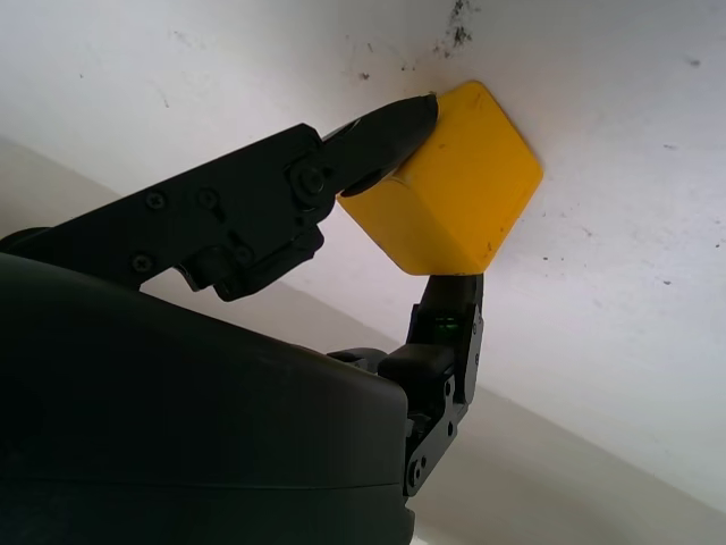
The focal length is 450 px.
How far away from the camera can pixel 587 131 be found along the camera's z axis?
0.146 m

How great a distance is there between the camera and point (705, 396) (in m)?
0.305

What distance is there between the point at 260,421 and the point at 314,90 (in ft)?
0.552

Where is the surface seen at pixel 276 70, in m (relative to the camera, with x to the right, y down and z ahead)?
(-0.043, -0.092, 0.200)

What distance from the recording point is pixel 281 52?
0.187m

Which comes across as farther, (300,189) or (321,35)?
(321,35)

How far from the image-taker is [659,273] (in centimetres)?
19.7

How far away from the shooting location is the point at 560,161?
0.165m

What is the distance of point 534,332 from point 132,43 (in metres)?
0.333

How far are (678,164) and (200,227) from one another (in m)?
0.144

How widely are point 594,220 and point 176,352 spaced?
0.585 feet

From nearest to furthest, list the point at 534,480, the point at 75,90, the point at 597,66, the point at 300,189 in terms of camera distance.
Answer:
1. the point at 300,189
2. the point at 597,66
3. the point at 75,90
4. the point at 534,480

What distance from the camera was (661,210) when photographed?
162mm

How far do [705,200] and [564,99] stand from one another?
2.35 inches

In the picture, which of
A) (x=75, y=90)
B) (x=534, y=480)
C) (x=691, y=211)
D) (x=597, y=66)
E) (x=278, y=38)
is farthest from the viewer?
(x=534, y=480)

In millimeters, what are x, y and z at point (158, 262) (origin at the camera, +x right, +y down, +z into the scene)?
(-37, -2, 76)

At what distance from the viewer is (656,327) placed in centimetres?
24.6

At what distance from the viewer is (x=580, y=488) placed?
920 millimetres

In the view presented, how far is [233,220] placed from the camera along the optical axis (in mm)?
83

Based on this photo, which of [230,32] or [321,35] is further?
[230,32]

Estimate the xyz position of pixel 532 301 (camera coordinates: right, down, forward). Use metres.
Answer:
(0.107, 0.018, 0.297)

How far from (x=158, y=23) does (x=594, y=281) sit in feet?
0.836

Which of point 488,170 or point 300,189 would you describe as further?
point 488,170
